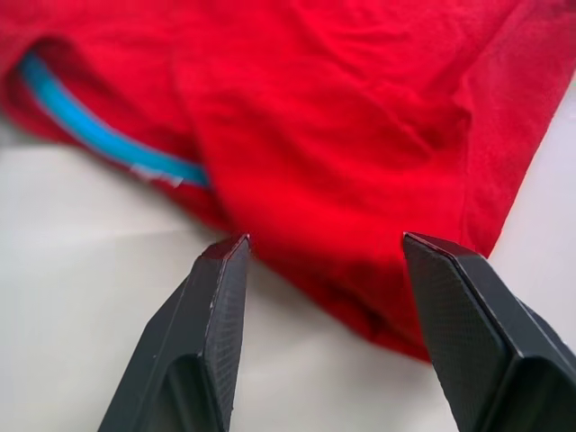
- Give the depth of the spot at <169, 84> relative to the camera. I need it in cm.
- That's 12.5 centimeters.
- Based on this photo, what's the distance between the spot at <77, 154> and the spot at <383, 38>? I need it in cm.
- Close to 14.0 centimeters.
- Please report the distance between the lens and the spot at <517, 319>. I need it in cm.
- Looks like 6.0 centimeters.
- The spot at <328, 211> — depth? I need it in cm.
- Somewhere near 11.2 centimeters.
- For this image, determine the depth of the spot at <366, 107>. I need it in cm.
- Maybe 13.7 centimeters.
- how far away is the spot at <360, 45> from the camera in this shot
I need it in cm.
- The depth is 15.9 centimeters.
